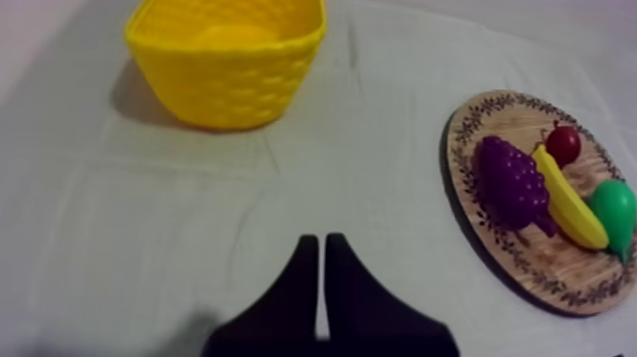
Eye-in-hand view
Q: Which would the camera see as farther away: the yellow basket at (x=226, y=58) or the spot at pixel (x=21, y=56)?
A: The spot at pixel (x=21, y=56).
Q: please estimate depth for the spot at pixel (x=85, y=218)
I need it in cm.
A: 29.6 cm.
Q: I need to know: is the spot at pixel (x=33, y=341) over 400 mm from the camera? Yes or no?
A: No.
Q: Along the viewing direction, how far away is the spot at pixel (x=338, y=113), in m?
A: 0.420 m.
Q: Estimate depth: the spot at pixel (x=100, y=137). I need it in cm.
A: 35.5 cm.
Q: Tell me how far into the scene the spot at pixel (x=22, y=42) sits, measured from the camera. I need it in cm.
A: 44.5 cm.
